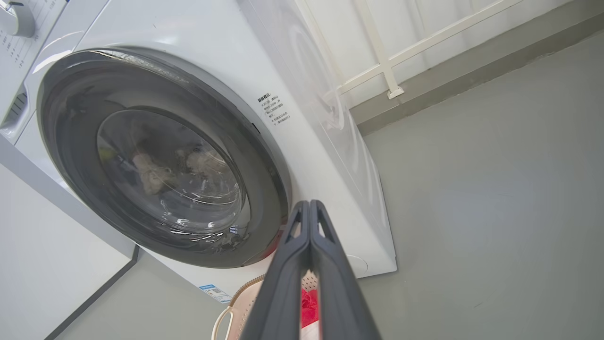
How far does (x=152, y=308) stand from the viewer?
94.1cm

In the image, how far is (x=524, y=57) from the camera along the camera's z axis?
0.814 meters

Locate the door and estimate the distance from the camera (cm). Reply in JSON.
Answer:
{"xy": [71, 117], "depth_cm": 34.2}

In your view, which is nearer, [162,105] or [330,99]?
[162,105]

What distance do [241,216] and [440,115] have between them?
0.848 meters

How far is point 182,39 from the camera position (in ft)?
0.939

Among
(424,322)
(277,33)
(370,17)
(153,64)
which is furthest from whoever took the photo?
(370,17)

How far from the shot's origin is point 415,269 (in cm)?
48.6

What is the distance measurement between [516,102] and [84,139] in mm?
1128

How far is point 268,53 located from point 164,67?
5.08 inches

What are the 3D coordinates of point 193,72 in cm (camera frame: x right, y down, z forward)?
(-13.6, -12.2, 29.2)

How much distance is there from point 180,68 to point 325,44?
0.771 meters

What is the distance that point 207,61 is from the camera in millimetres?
297

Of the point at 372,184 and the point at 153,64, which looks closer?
the point at 153,64

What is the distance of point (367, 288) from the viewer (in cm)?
51.3

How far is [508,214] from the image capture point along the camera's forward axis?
46.6 cm

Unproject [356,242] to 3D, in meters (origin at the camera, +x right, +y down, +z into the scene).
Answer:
(0.108, 0.142, 0.448)

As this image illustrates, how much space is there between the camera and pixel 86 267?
130.0 cm
